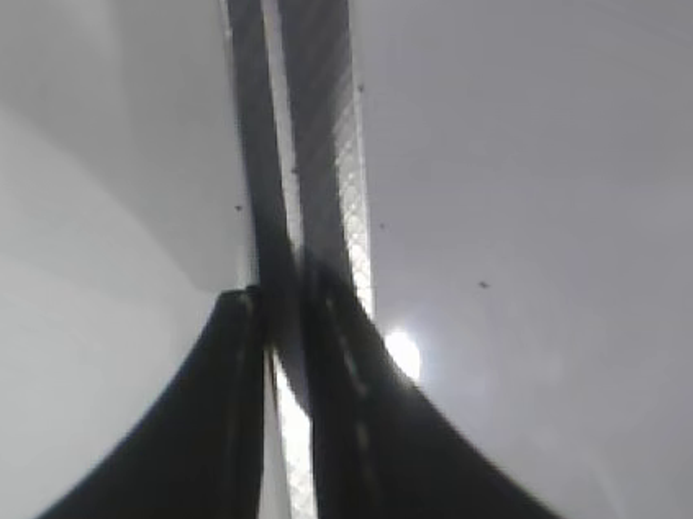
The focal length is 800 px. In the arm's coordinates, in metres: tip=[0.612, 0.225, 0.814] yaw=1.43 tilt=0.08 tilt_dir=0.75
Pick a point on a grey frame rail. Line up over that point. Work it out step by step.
Grey frame rail: pixel (298, 20)
Going straight down, the gripper lands at: (284, 307)
Gap right in the picture ~ 0.002 m
Gap up in the picture ~ 0.050 m
Picture right, in the arm's axes = (cos(yaw), sin(yaw)) = (cos(1.43), sin(1.43)) = (0.140, 0.990)
Picture up, in the arm's axes = (-sin(yaw), cos(yaw)) = (-0.990, 0.140)
Move = gap right * picture right + gap up * picture up = 0.002 * (0.140, 0.990) + 0.050 * (-0.990, 0.140) = (-0.049, 0.009) m
New position = tip + move = (0.612, 0.225) + (-0.049, 0.009) = (0.563, 0.234) m
Length of the move = sqrt((-0.049)**2 + 0.009**2) = 0.050 m
Lined up already (within 0.02 m)? 0.050 >= 0.02, so no
